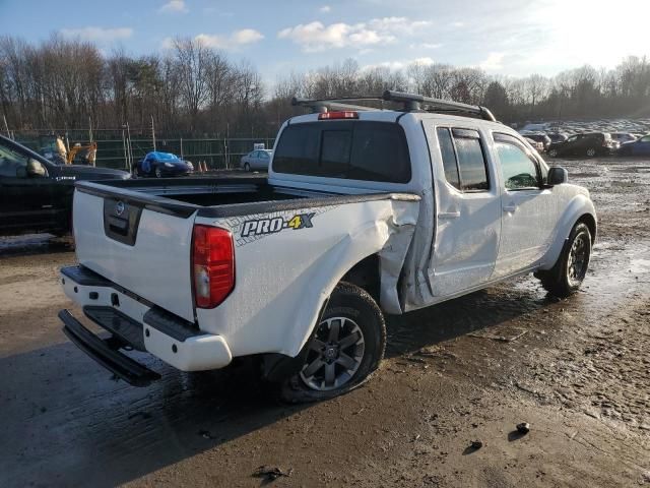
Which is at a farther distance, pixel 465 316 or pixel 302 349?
pixel 465 316

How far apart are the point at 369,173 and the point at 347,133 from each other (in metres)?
0.45

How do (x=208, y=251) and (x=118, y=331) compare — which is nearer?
(x=208, y=251)

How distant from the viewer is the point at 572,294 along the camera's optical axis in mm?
6402

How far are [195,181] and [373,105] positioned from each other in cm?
1727

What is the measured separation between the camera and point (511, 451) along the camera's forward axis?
3.23 meters

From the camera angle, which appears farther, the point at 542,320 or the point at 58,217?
the point at 58,217

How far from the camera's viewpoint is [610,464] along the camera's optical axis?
3113 mm

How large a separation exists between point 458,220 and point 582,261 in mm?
2923

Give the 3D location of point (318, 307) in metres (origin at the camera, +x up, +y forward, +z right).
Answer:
(-0.40, 3.41, -0.04)

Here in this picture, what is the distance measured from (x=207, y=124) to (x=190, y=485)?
231ft

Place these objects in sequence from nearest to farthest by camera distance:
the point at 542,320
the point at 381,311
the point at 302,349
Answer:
the point at 302,349
the point at 381,311
the point at 542,320

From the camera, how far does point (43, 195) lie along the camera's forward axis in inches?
352

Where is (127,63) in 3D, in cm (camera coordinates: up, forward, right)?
(2219, 6681, -2431)

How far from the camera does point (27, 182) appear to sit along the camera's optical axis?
8.86m

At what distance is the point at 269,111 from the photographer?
74500 mm

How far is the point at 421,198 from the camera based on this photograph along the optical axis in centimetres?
416

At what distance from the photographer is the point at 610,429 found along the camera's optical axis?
348 centimetres

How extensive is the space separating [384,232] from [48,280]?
542 centimetres

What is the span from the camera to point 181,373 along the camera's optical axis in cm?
434

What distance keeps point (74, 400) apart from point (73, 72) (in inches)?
2694

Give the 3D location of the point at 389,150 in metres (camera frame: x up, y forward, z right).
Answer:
(0.75, 4.39, 0.52)

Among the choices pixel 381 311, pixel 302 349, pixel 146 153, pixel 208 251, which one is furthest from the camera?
pixel 146 153
